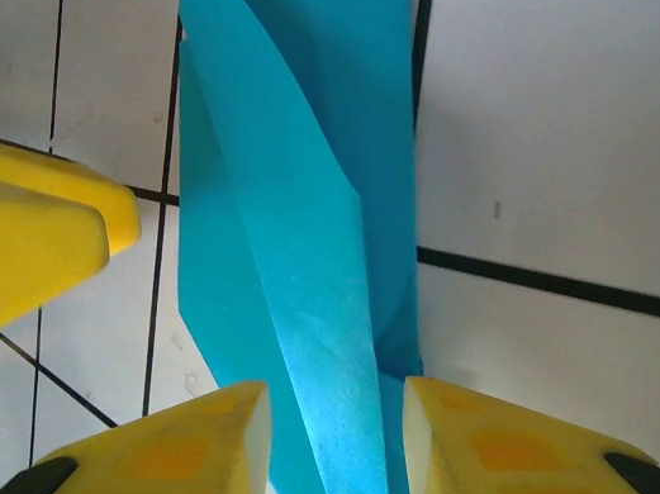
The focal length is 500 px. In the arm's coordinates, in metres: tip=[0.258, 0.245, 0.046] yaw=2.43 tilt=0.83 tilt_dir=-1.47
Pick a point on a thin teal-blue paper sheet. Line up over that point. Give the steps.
Thin teal-blue paper sheet: at (297, 288)
Going straight down, the gripper lands at: (421, 371)
Offset right in the picture ~ -0.026 m
Offset up in the picture ~ 0.020 m
Picture right, in the arm's axes = (cos(yaw), sin(yaw)) = (cos(2.43), sin(2.43)) = (-0.757, 0.653)
Picture up, in the arm's axes = (-sin(yaw), cos(yaw)) = (-0.653, -0.757)
Move = offset right * picture right + offset up * picture up = -0.026 * (-0.757, 0.653) + 0.020 * (-0.653, -0.757) = (0.007, -0.032) m
Goal = tip + move = (0.258, 0.245) + (0.007, -0.032) = (0.265, 0.213) m
Distance to move = sqrt(0.007**2 + (-0.032)**2) = 0.033 m
Lined up to begin with (within 0.02 m)? 0.033 >= 0.02, so no
